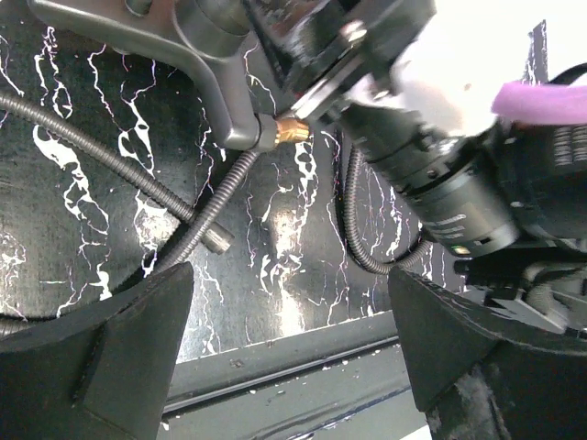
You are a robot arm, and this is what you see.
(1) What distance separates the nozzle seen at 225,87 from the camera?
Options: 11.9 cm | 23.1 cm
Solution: 23.1 cm
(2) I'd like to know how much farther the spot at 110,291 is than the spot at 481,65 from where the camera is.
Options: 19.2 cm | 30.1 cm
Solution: 19.2 cm
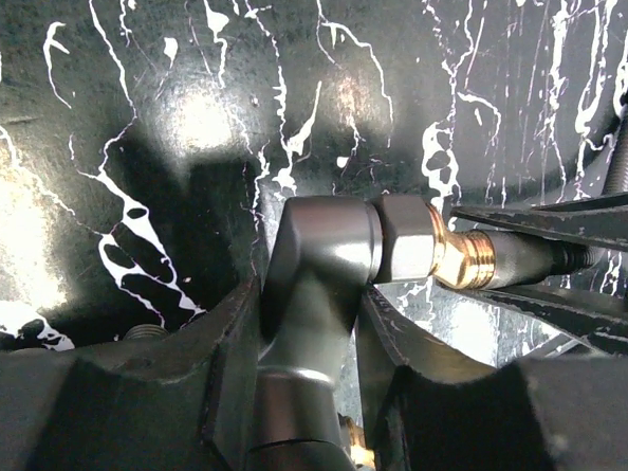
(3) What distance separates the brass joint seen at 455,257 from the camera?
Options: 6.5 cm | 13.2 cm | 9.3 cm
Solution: 13.2 cm
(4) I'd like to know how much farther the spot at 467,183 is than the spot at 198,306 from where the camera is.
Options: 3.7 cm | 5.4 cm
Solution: 5.4 cm
